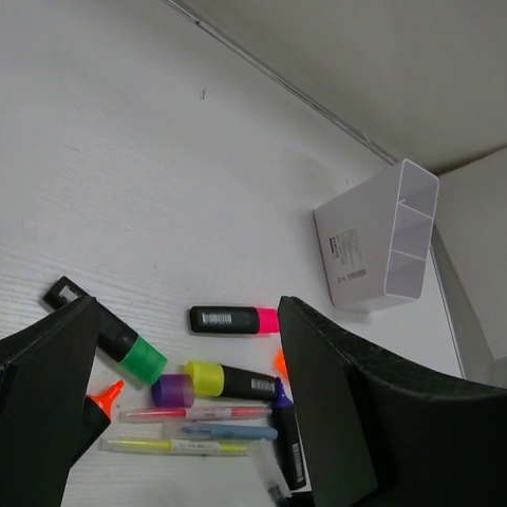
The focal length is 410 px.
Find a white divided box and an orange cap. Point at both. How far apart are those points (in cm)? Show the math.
White divided box: pixel (375, 227), depth ≈ 48.2 cm
Orange cap: pixel (106, 398), depth ≈ 28.8 cm
Gap in the image plane ≈ 30.1 cm
Depth gap = 48.2 - 28.8 = 19.4 cm
Total distance = √(gap in the image plane² + depth gap²) = √(30.1² + 19.4²) = 35.8 cm
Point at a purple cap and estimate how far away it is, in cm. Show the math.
Position in the image: (173, 390)
Edge pixels: (151, 390), (193, 390)
Size in the image = 193 - 151 = 42 px
True size ≈ 3.4 cm
Depth = focal length · true size / size in the image = 410 · 3.4 / 42 = 33.2 cm
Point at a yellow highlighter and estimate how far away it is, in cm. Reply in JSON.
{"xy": [124, 444], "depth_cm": 29.7}
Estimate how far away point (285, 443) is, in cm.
37.9
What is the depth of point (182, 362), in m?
0.352
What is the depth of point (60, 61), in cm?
37.8
